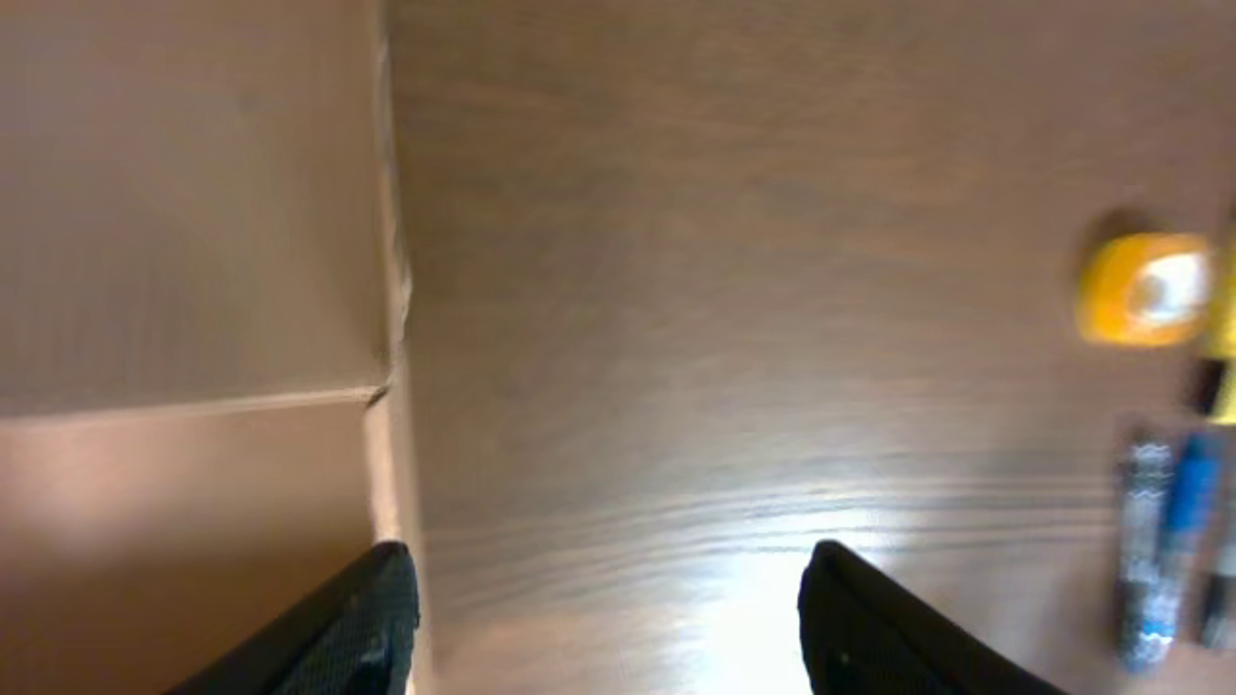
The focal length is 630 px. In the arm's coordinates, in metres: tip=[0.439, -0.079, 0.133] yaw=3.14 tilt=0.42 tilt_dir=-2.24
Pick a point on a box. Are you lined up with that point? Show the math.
Box: at (207, 473)
Spot straight below the gripper: (515, 389)
Error right in the picture ≈ -0.103 m
Error up in the picture ≈ -0.024 m
Picture right, in the arm's axes = (cos(yaw), sin(yaw)) = (cos(3.14), sin(3.14)) = (-1.000, 0.002)
Picture up, in the arm's axes = (-sin(yaw), cos(yaw)) = (-0.002, -1.000)
Move = error right × picture right + error up × picture up = -0.103 × (-1.000, 0.002) + (-0.024) × (-0.002, -1.000) = (0.103, 0.024) m
Target = tip + move = (0.439, -0.079) + (0.103, 0.024) = (0.542, -0.055) m
Length of the move = √(0.103² + 0.024²) = 0.106 m
Lined up (within 0.02 m)? 0.106 ≥ 0.02, so no
